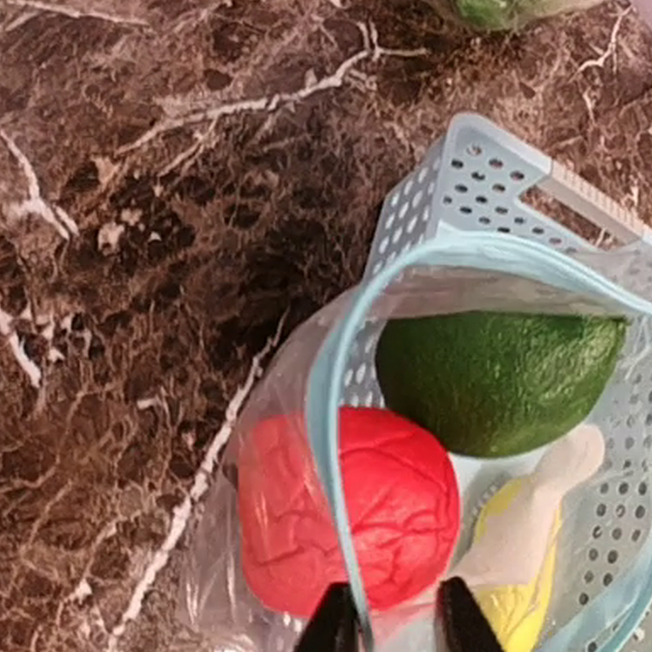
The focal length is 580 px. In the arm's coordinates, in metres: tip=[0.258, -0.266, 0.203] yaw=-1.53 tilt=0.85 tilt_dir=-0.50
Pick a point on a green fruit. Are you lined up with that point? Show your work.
Green fruit: pixel (498, 384)
Spot straight below the gripper: (302, 563)
Offset right in the picture ≈ 0.055 m
Offset up in the picture ≈ 0.046 m
Picture right, in the arm's axes = (cos(yaw), sin(yaw)) = (cos(-1.53), sin(-1.53)) = (0.041, -0.999)
Picture up, in the arm's axes = (-sin(yaw), cos(yaw)) = (0.999, 0.041)
Move = offset right × picture right + offset up × picture up = 0.055 × (0.041, -0.999) + 0.046 × (0.999, 0.041) = (0.048, -0.053) m
New position = tip + move = (0.258, -0.266) + (0.048, -0.053) = (0.306, -0.319) m
Length of the move = √(0.048² + (-0.053)²) = 0.072 m
Lined up (within 0.02 m)? 0.072 ≥ 0.02, so no
